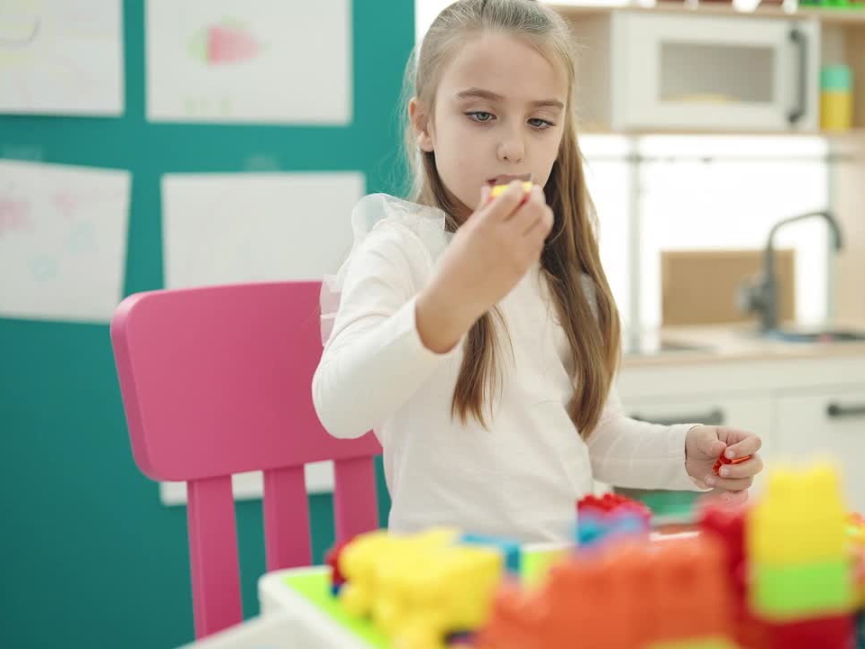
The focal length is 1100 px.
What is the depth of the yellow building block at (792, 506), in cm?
47.8
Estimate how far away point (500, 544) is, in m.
0.606
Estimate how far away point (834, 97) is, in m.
2.953
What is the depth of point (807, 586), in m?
0.481
